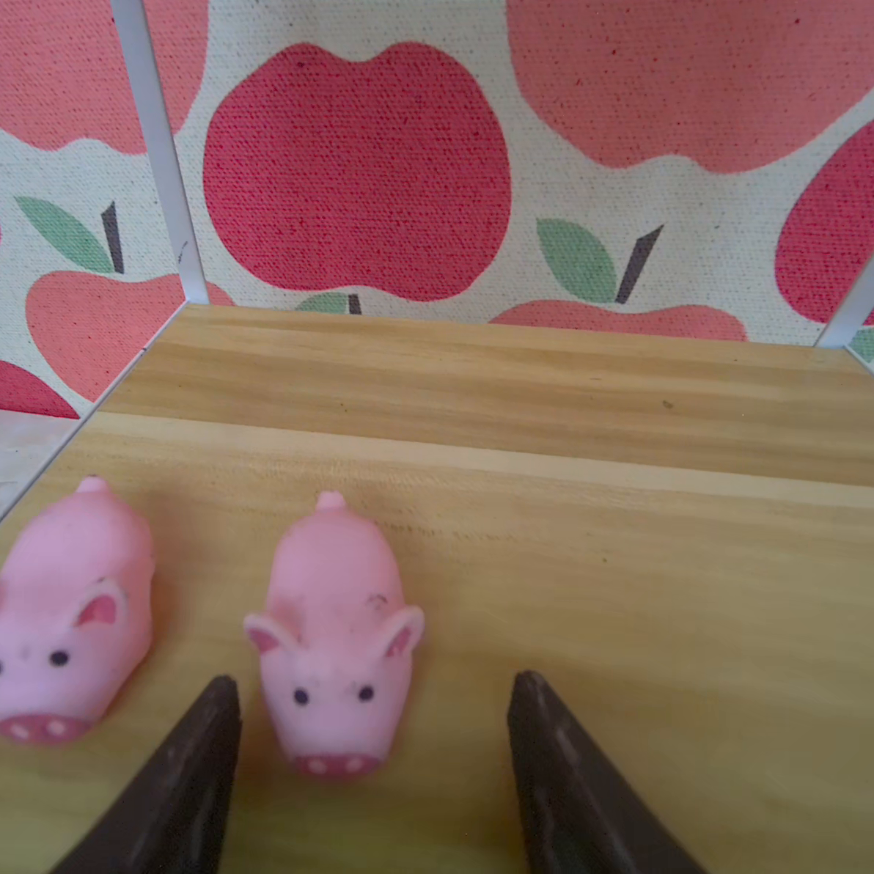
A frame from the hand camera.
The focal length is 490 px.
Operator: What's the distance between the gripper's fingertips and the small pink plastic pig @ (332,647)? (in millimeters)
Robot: 15 mm
